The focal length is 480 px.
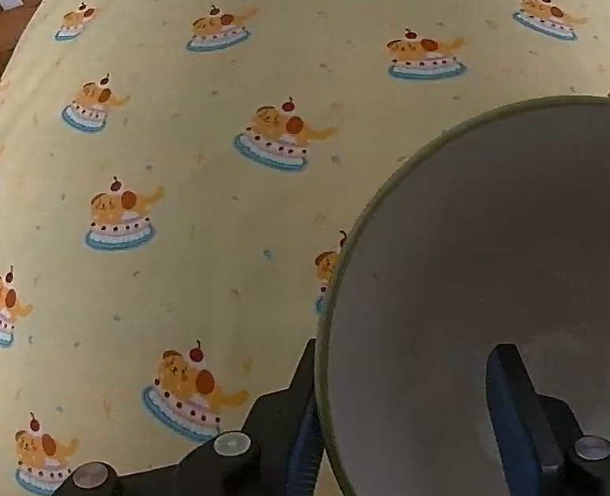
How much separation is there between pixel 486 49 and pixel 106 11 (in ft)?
0.77

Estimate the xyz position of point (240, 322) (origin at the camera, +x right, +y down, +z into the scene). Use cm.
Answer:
(-2.5, 2.8, 18.4)

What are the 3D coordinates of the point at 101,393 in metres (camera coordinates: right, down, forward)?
(-0.087, 0.059, 0.183)

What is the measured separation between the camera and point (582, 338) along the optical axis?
0.392 feet

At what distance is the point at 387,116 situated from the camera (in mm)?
208

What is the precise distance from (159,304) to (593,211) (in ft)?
0.53

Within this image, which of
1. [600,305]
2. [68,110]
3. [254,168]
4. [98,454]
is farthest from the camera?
[68,110]

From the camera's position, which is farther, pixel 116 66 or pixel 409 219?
pixel 116 66

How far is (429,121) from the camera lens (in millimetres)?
203

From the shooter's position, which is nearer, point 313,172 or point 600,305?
point 600,305

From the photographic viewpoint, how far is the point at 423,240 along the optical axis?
107 mm

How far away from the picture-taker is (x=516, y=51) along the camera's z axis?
21.2 centimetres

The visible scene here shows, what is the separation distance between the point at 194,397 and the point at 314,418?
10.1 cm

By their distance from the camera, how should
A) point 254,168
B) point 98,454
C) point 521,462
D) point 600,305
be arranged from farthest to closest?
point 254,168
point 98,454
point 600,305
point 521,462

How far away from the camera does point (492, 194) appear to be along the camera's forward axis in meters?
0.11

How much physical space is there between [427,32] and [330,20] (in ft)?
0.17

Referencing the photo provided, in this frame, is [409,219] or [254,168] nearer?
[409,219]

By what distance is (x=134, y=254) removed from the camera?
20.2 cm

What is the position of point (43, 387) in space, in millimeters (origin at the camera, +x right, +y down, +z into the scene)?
(-119, 61, 187)

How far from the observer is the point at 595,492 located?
5.7cm

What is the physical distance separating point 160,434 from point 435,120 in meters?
0.17

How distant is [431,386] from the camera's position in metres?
0.11

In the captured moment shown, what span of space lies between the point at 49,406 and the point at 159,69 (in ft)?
0.57
